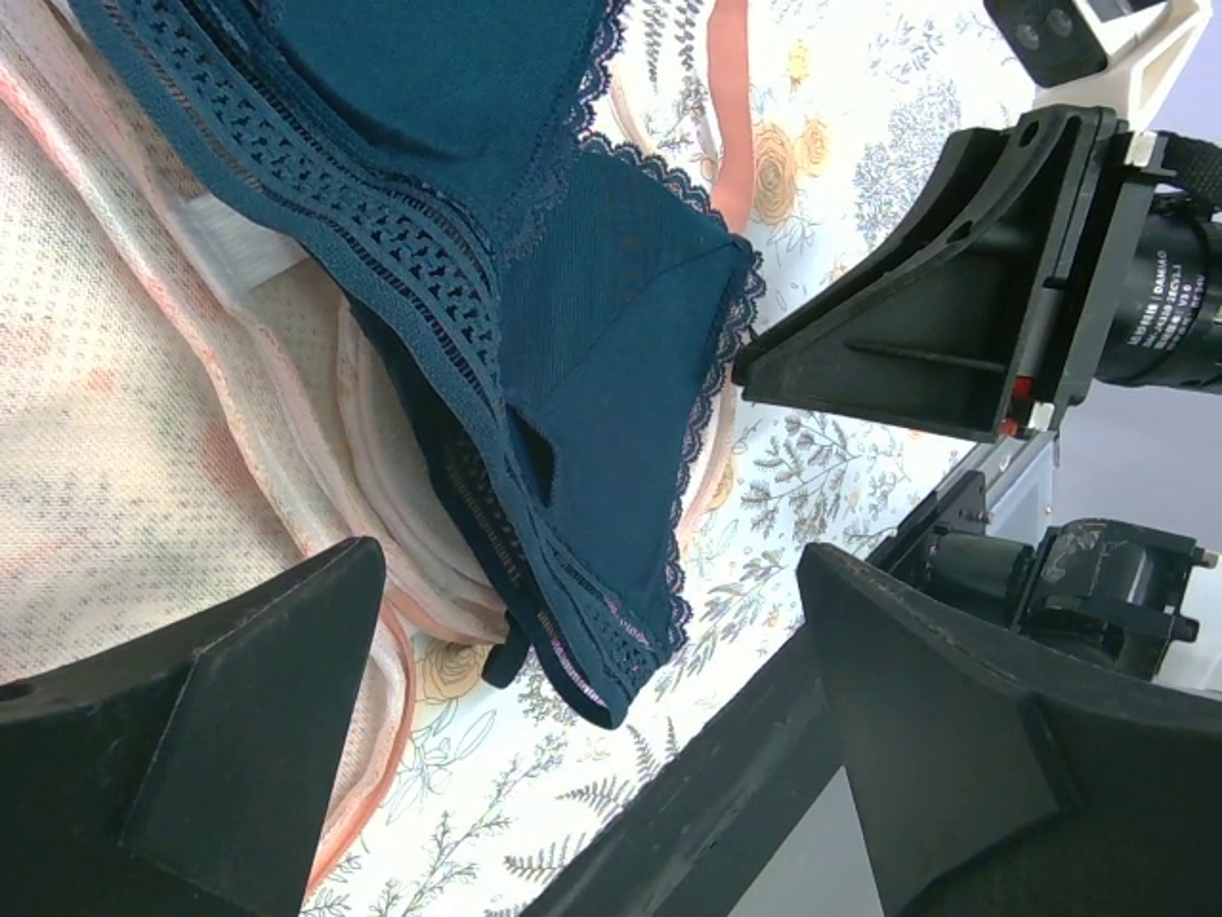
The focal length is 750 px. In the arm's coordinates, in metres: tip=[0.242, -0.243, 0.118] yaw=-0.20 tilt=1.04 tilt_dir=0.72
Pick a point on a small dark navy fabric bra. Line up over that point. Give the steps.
Small dark navy fabric bra: pixel (554, 297)
Going straight down, the gripper lands at: (373, 505)
Error right in the image ≈ 0.040 m
Error up in the image ≈ 0.057 m
Image right, in the arm's axes = (cos(yaw), sin(yaw)) = (cos(-0.20), sin(-0.20)) = (0.980, -0.199)
Image up, in the arm's axes = (-sin(yaw), cos(yaw)) = (0.199, 0.980)
Move = error right · image right + error up · image up = 0.040 · (0.980, -0.199) + 0.057 · (0.199, 0.980) = (0.051, 0.048) m
Target = tip + move = (0.242, -0.243) + (0.051, 0.048) = (0.293, -0.195) m
Length of the move = √(0.051² + 0.048²) = 0.070 m
Already lined up (within 0.02 m)? 0.070 ≥ 0.02, so no
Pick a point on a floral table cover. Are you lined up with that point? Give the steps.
Floral table cover: pixel (506, 784)
Going straight down, the gripper lands at: (373, 505)
Error right in the image ≈ 0.059 m
Error up in the image ≈ -0.114 m
Image right, in the arm's axes = (cos(yaw), sin(yaw)) = (cos(-0.20), sin(-0.20)) = (0.980, -0.199)
Image up, in the arm's axes = (-sin(yaw), cos(yaw)) = (0.199, 0.980)
Move = error right · image right + error up · image up = 0.059 · (0.980, -0.199) + (-0.114) · (0.199, 0.980) = (0.035, -0.123) m
Target = tip + move = (0.242, -0.243) + (0.035, -0.123) = (0.277, -0.366) m
Length of the move = √(0.035² + (-0.123)²) = 0.128 m
Lined up (within 0.02 m)? 0.128 ≥ 0.02, so no
